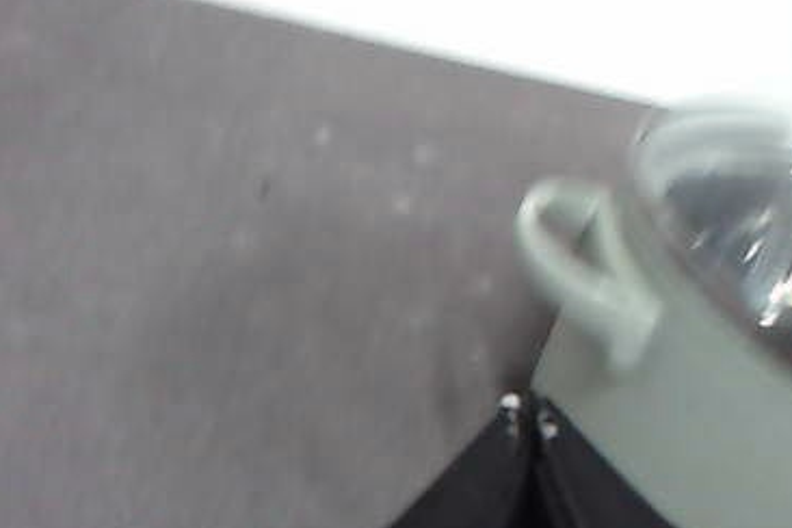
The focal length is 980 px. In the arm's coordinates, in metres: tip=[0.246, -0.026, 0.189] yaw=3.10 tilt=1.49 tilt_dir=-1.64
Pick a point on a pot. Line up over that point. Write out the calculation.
Pot: pixel (773, 449)
Going straight down, the gripper lands: below the picture
Gap right in the picture ≈ 0.087 m
Gap up in the picture ≈ 0.106 m
Picture right, in the arm's axes = (cos(yaw), sin(yaw)) = (cos(3.10), sin(3.10)) = (-0.999, 0.042)
Picture up, in the arm's axes = (-sin(yaw), cos(yaw)) = (-0.042, -0.999)
Move = gap right * picture right + gap up * picture up = 0.087 * (-0.999, 0.042) + 0.106 * (-0.042, -0.999) = (-0.091, -0.102) m
New position = tip + move = (0.246, -0.026) + (-0.091, -0.102) = (0.155, -0.128) m
Length of the move = sqrt((-0.091)^2 + (-0.102)^2) = 0.137 m
Lined up already (within 0.02 m)? 0.137 >= 0.02, so no
